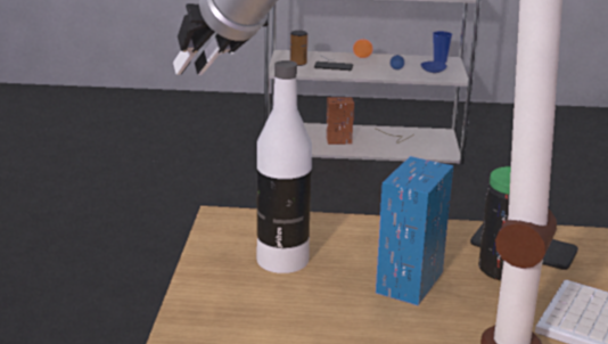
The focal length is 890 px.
How do the bottle at (284,180) and the surface at (114,320) compare, which is closer to the camera?
=> The bottle at (284,180).
The box at (413,229): less than 80 centimetres from camera? (Y/N)
=> N.
Let me know the depth of the surface at (286,91). No need to be exact.
=> 118 centimetres.
Compute the depth of the surface at (287,232) in camera coordinates. No need to be exact.
=> 125 centimetres.
